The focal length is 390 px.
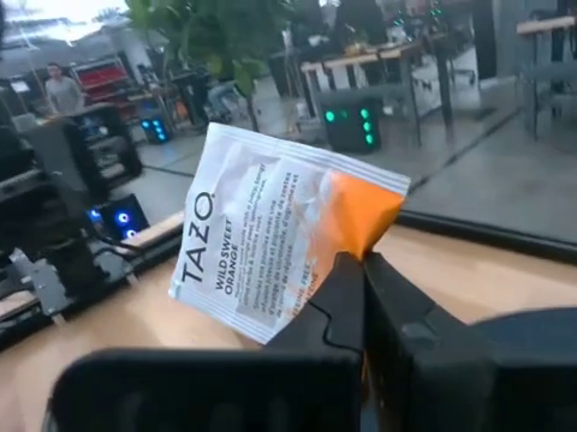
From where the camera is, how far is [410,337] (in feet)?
0.21

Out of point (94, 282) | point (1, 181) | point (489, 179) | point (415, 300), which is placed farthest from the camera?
point (489, 179)

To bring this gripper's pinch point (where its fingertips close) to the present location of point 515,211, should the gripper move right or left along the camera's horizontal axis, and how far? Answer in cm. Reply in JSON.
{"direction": "right", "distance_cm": 116.3}

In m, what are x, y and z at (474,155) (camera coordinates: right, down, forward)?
(1.371, -0.448, 2.775)

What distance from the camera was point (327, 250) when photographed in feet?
0.36

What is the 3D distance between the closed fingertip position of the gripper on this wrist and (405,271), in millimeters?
378

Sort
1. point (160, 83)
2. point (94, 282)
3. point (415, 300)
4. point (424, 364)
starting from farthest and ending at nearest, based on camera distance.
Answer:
point (160, 83), point (94, 282), point (415, 300), point (424, 364)

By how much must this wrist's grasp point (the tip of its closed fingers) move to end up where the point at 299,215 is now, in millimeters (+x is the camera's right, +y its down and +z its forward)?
(-16, -18, 10)

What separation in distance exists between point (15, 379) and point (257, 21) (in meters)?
0.53

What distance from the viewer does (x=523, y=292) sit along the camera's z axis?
0.37 meters

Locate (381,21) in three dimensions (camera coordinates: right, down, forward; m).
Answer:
(0.824, -1.722, 3.371)

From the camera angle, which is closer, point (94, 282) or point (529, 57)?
point (94, 282)

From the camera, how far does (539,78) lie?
2394mm

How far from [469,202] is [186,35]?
2019mm

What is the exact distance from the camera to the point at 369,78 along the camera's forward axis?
344.8 centimetres

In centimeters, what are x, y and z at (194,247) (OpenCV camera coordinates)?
(-3.5, 1.2, 14.9)

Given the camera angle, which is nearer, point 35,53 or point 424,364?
point 424,364

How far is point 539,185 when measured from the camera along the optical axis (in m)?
2.12

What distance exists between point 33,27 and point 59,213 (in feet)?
13.48

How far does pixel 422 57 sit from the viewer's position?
3297mm

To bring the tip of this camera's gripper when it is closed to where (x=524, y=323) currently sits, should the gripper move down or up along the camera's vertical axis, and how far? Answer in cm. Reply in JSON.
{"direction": "down", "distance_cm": 8.0}

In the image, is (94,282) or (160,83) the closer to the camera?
(94,282)

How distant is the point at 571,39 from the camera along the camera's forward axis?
2326mm

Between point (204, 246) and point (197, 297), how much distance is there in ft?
0.06

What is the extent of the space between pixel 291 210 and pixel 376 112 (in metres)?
3.49

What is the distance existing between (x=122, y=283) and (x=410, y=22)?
3.46m

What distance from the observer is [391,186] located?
0.344 ft
